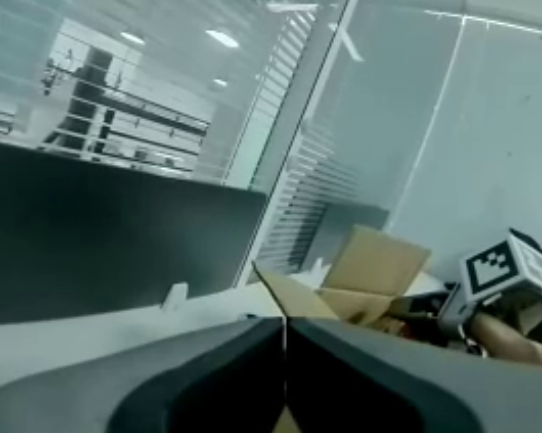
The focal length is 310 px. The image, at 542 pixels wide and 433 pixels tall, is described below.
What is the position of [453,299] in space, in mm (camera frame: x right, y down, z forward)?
(194, 94, 304)

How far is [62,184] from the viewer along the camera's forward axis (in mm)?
342

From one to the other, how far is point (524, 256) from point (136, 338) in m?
0.54

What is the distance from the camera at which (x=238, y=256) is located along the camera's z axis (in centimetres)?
68.5

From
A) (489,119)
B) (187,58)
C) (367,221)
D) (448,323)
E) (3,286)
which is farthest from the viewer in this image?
(489,119)

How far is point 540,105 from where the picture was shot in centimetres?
130.9

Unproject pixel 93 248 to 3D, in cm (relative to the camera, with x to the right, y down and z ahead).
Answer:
(-25.2, 5.0, 41.1)

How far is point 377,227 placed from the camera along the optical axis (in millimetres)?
1497

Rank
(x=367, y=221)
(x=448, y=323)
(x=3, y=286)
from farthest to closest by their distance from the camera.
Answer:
(x=367, y=221) → (x=3, y=286) → (x=448, y=323)

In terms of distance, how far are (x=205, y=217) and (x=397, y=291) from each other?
0.34 meters

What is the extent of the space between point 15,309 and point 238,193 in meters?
0.41

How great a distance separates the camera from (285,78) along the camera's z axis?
2.072 ft

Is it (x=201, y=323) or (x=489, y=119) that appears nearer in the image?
(x=201, y=323)

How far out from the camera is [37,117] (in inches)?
13.19

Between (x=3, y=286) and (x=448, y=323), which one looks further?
(x=3, y=286)

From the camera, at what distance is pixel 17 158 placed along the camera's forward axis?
0.29 meters

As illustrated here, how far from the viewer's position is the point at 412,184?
1.76 meters

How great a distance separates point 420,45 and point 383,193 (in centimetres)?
70.9

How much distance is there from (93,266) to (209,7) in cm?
44.5

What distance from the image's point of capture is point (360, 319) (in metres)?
0.43

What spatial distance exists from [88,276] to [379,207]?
132.4cm

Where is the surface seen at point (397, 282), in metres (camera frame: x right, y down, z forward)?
(0.183, 0.100, 0.432)

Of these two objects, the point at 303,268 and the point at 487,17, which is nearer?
the point at 303,268
